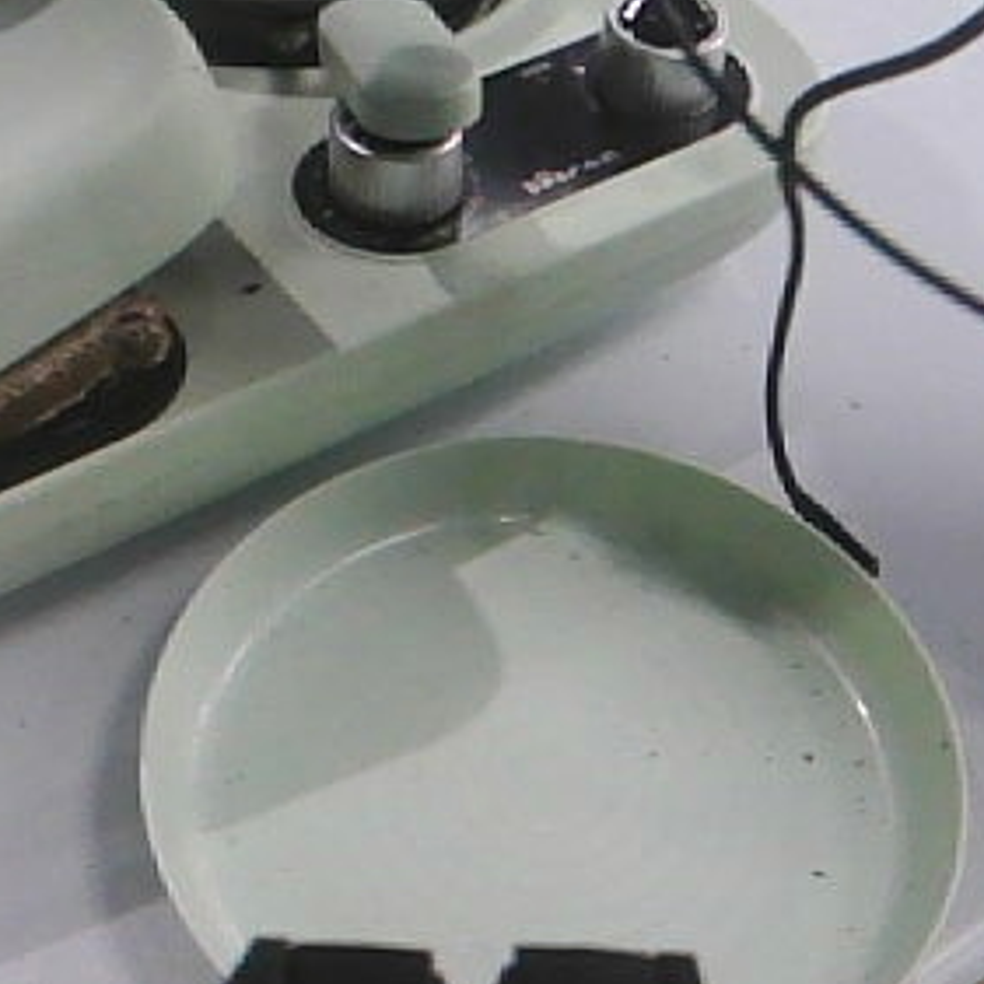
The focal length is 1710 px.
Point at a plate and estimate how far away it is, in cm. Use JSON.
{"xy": [509, 695], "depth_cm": 41.1}
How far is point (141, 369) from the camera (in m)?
0.380
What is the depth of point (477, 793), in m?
0.395
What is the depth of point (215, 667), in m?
0.404
